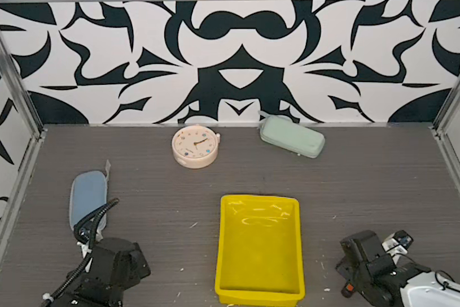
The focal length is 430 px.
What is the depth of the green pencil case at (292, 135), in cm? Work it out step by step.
Physical size ~ 19.8 cm
Opposite edges: (259, 122), (324, 148)
Size in pixels = sqrt((324 - 259)**2 + (148 - 122)**2) = 70 px
Distance = focal length * physical size / size in pixels = 430 * 19.8 / 70 = 121.6 cm
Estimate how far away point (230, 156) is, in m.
1.173
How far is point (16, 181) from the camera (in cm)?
118.3
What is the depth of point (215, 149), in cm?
114.8
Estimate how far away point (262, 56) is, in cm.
110.8
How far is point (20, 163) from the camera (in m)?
1.213
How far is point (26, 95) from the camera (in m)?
1.185
